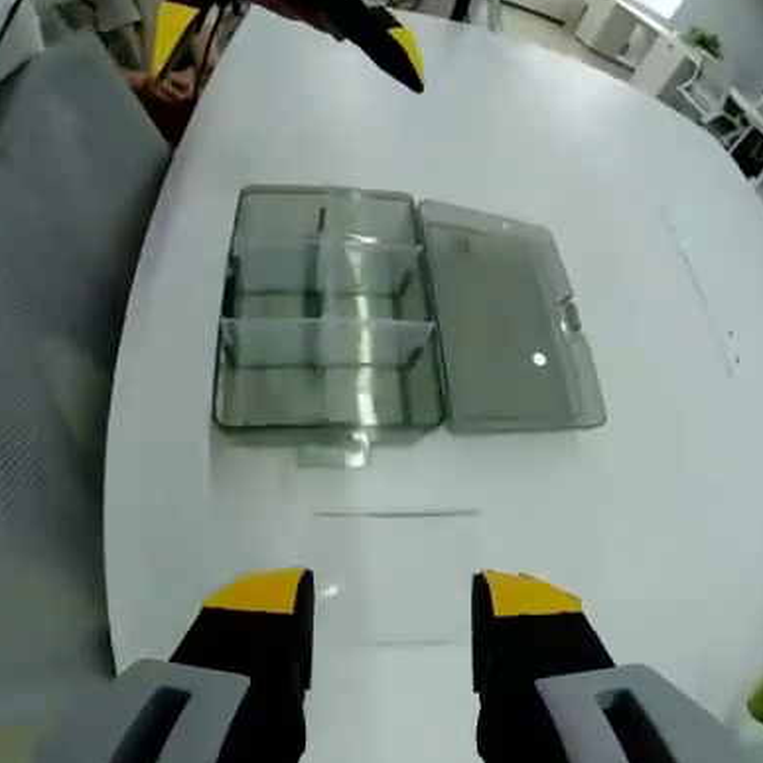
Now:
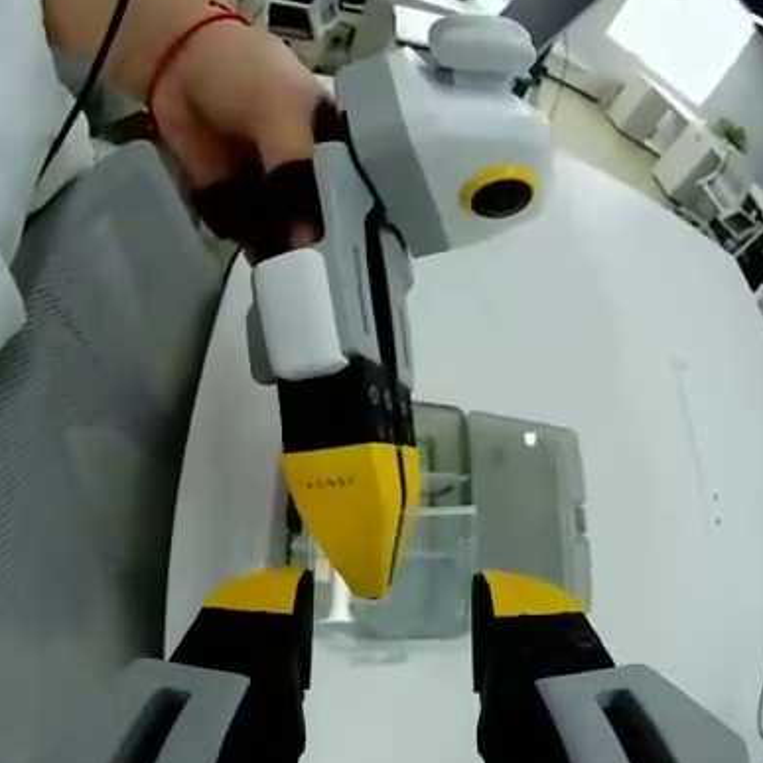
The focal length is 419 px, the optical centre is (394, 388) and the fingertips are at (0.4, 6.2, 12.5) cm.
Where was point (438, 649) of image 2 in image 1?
[420, 448]
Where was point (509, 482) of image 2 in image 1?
[478, 272]
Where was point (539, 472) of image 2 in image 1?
[513, 264]
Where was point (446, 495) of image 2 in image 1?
[408, 289]
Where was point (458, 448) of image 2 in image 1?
[412, 234]
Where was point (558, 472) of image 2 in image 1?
[537, 266]
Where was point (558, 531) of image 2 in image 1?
[548, 326]
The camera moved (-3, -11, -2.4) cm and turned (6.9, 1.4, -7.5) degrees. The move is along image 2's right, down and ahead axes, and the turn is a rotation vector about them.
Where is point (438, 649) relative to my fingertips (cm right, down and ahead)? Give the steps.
Same point in image 1: (420, 448)
Lens distortion: too large to triangulate
Depth ≈ 26.1 cm
Right of the camera ≈ 3.2 cm
Down from the camera ≈ 19.0 cm
From the fingertips = (right, down, depth) − fingertips = (3.2, 19.0, 26.1) − (0.4, 6.2, 12.5) = (2.8, 12.8, 13.6) cm
If I closed now, would that point be between the fingertips? no
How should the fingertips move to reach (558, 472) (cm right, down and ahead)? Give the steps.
Same point in image 1: (537, 266)
Lens distortion: too large to triangulate
Depth ≈ 32.8 cm
Right of the camera ≈ 13.8 cm
Down from the camera ≈ 7.0 cm
From the fingertips = (right, down, depth) − fingertips = (13.8, 7.0, 32.8) − (0.4, 6.2, 12.5) = (13.4, 0.8, 20.3) cm
If I closed now, would that point be between the fingertips? no
